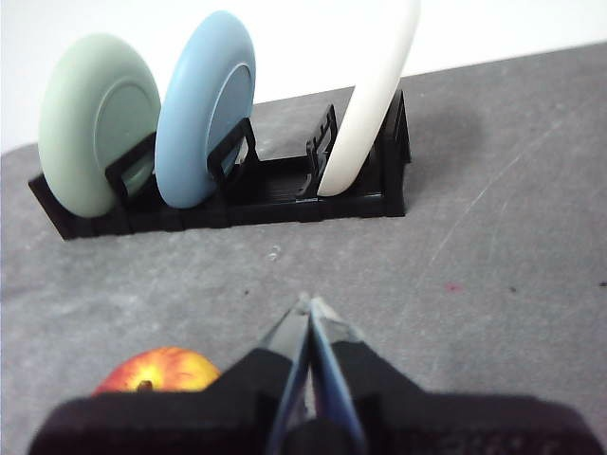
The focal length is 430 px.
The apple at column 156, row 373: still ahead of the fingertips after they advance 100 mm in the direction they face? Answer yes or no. No.
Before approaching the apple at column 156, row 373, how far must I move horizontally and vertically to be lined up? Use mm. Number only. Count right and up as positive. (-76, -73)
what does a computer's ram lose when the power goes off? the data stored in it
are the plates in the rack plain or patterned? plain
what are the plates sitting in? a black rack
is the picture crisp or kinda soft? it's kinda soft and a bit grainy, especially around the gripper up close.
